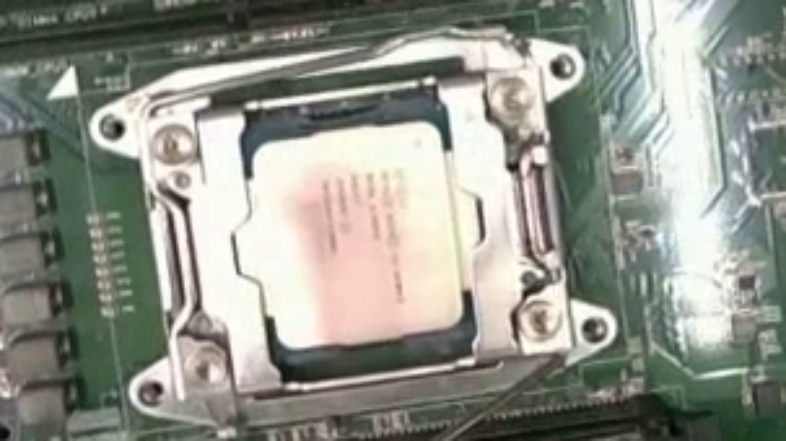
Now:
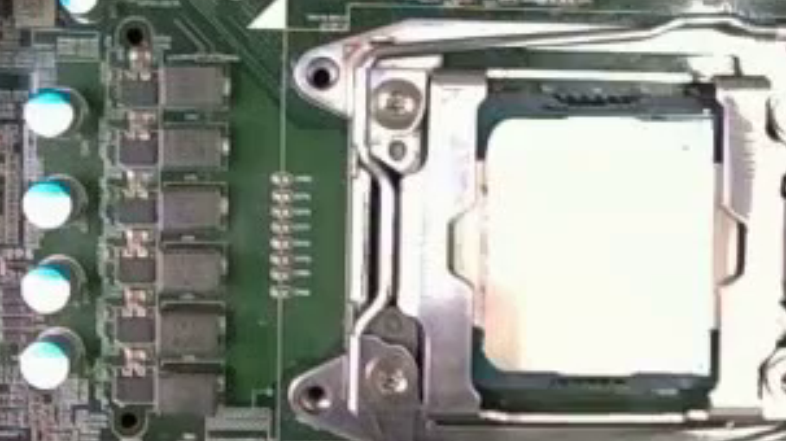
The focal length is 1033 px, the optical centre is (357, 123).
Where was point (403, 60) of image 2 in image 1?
[176, 106]
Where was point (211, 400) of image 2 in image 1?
[63, 408]
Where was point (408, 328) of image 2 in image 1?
[215, 325]
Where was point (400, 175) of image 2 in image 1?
[187, 200]
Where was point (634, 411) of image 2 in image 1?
[412, 365]
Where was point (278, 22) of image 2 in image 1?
[71, 89]
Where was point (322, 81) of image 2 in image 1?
[115, 133]
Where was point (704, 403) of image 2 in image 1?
[469, 351]
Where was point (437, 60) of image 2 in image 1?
[205, 102]
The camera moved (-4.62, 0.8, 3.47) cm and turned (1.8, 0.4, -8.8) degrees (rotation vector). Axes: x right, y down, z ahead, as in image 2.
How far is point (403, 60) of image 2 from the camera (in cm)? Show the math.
Same point in image 1: (176, 106)
Lens distortion: small
With the camera's turn undone = (176, 106) rotated by (-1.8, -0.4, 8.8) degrees = (171, 110)
Shift in x = 171 - 403 = -232 px
Pixels from centre = 171 - 357 = -186 px
Depth = (focal length * move right - pixels from centre * move ahead) / shift = (1033 * (-4.62) - (-186) * 3.47) / (-232) = (-4772.46 - (-645.42)) / (-232) = -4127.04 / (-232) = 17.8 cm
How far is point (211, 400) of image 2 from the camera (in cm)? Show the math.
Same point in image 1: (63, 408)
Lens distortion: small
With the camera's turn undone = (63, 408) rotated by (-1.8, -0.4, 8.8) degrees = (10, 394)
Shift in x = 10 - 211 = -201 px
Pixels from centre = 10 - 357 = -347 px
Depth = (focal length * move right - pixels from centre * move ahead) / shift = (1033 * (-4.62) - (-347) * 3.47) / (-201) = (-4772.46 - (-1204.09)) / (-201) = -3568.37 / (-201) = 17.8 cm
